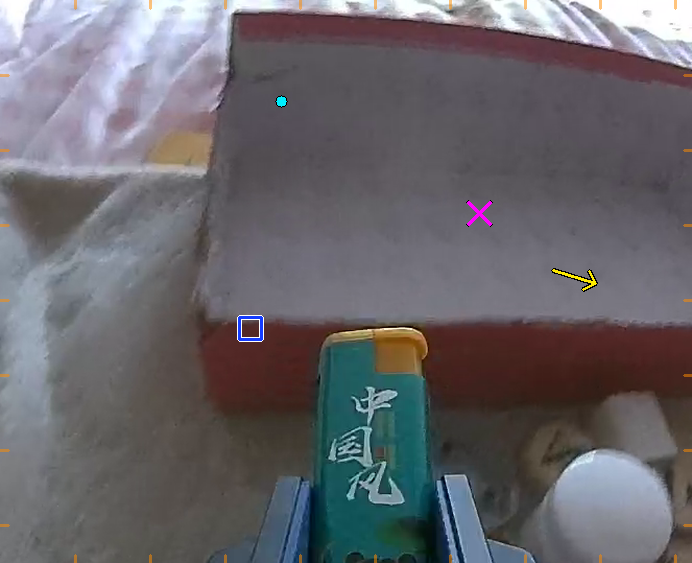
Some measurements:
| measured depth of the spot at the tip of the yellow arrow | 30.3 cm |
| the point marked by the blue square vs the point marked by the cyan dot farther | the point marked by the cyan dot |
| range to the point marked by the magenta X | 33.6 cm |
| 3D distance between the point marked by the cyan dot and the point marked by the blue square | 16.3 cm |
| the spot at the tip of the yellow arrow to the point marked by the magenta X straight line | 7.2 cm |
